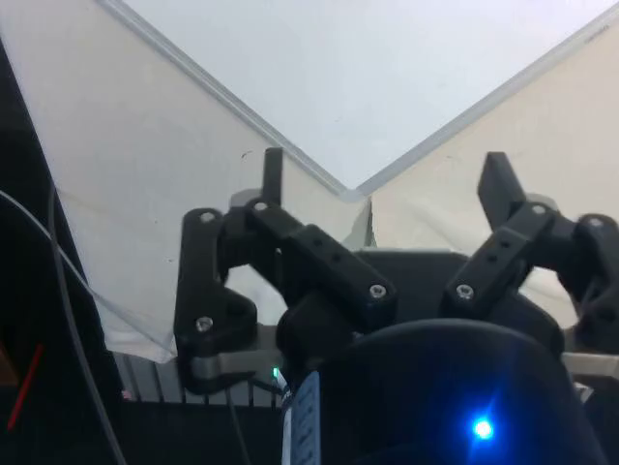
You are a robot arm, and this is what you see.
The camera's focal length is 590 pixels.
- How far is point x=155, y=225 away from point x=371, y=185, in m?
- They're about 0.276m apart.
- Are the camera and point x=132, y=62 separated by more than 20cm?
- Yes.
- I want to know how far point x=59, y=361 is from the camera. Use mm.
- The depth is 1088mm.
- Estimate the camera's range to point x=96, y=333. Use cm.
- 91.9cm from the camera.
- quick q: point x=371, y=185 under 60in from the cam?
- Yes.
